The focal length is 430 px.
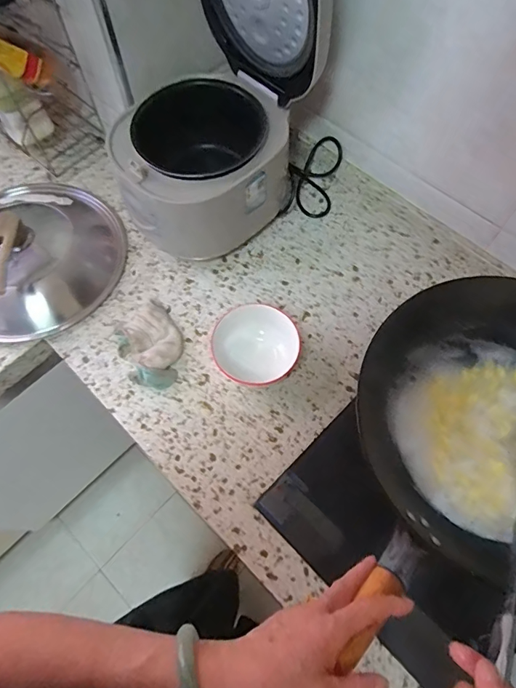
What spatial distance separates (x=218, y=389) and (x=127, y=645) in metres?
0.379

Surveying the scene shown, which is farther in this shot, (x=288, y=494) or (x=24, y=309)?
(x=24, y=309)

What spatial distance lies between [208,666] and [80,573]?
1.097 m

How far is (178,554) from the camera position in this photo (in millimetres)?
1286

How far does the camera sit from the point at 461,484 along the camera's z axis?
508mm

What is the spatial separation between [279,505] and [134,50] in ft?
2.365

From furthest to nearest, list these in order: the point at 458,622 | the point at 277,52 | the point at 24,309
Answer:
1. the point at 24,309
2. the point at 277,52
3. the point at 458,622

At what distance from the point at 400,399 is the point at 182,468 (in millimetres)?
314

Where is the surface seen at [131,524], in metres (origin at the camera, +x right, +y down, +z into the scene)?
(-0.380, 0.541, 1.307)

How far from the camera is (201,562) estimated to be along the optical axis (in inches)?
50.14

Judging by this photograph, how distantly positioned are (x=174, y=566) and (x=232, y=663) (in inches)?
41.88

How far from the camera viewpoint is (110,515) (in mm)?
1302

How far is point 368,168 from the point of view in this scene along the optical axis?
0.774 m

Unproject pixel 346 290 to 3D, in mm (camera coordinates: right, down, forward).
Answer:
(150, -91, 738)

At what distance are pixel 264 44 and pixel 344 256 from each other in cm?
34.5

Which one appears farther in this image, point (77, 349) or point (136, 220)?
point (136, 220)

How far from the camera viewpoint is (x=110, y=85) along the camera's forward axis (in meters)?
0.719

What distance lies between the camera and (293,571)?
559 mm

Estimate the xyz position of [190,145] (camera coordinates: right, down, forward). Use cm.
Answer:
(-11.6, -33.9, 74.3)

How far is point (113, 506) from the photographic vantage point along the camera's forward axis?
51.82 inches

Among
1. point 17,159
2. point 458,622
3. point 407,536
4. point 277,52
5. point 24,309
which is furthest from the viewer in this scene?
point 17,159

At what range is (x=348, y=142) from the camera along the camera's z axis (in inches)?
30.33

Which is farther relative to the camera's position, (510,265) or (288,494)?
(510,265)
